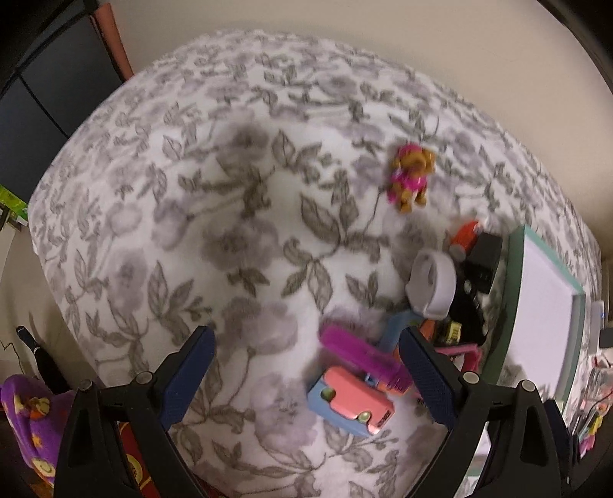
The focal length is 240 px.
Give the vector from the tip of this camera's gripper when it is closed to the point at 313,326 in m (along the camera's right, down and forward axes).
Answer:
(0.007, 0.017, 0.059)

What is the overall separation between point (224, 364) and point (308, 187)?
7.10 inches

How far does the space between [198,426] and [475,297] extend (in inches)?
10.85

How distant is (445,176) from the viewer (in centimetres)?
23.6

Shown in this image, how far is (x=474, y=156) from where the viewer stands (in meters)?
0.248

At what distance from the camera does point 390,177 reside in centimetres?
23.1

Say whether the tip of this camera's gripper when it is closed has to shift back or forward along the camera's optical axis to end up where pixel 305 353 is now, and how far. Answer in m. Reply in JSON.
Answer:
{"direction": "forward", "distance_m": 0.053}

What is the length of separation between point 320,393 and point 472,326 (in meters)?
0.143

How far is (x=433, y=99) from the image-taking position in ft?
0.929

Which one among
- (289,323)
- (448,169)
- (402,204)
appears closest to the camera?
(289,323)

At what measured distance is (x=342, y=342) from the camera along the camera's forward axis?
17.3 centimetres

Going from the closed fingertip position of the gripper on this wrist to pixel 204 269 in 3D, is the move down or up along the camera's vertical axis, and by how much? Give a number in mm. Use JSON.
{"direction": "up", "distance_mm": 29}

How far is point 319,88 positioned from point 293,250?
0.255 metres

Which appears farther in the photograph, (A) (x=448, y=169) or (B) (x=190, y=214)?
(A) (x=448, y=169)

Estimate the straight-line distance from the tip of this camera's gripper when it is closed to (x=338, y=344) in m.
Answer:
0.058

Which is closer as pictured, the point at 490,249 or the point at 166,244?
the point at 490,249

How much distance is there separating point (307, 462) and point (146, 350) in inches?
7.13

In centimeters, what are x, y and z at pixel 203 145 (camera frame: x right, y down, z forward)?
(-12.2, -14.1, 23.8)

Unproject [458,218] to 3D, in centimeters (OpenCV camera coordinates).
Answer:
(17.2, -5.0, 22.1)

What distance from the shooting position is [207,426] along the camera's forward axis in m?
0.160

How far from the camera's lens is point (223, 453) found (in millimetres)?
153

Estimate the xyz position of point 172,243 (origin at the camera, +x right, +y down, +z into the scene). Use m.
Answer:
(-0.130, -0.020, 0.205)

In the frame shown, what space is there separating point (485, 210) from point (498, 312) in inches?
4.93

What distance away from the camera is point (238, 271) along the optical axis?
0.656 feet

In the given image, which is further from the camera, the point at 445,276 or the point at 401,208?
the point at 401,208

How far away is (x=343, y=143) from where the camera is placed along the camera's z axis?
24.0cm

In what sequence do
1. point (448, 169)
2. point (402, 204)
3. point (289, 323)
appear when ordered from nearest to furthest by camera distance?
point (289, 323)
point (402, 204)
point (448, 169)
